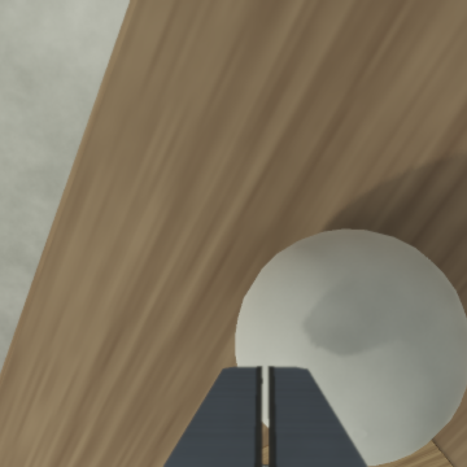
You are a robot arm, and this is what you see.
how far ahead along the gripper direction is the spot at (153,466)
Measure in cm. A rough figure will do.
6 centimetres.
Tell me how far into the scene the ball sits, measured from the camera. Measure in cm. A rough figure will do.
11 centimetres.
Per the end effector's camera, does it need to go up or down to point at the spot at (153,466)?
Down.
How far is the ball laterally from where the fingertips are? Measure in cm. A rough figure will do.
2 centimetres to the right.
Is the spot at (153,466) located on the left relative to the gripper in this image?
Yep.
